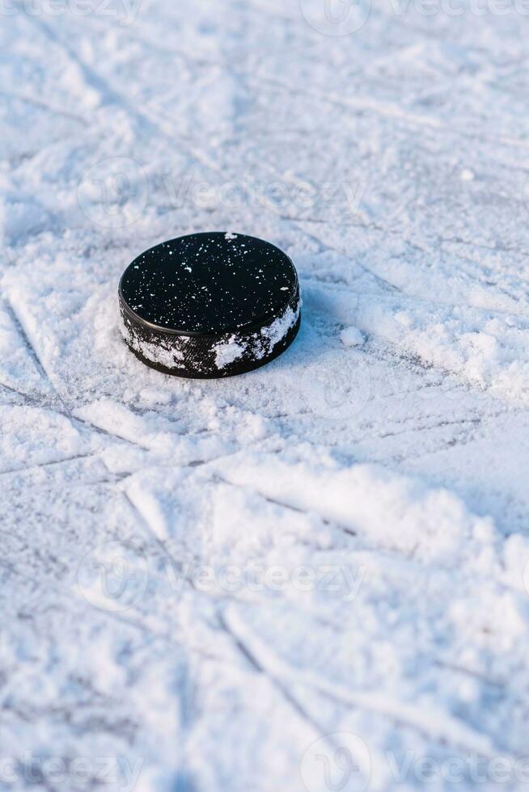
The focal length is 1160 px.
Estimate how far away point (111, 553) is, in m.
0.422
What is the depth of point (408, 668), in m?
0.377
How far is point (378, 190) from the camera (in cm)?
63.5
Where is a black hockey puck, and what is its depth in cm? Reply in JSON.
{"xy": [209, 305], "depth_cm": 49.3}
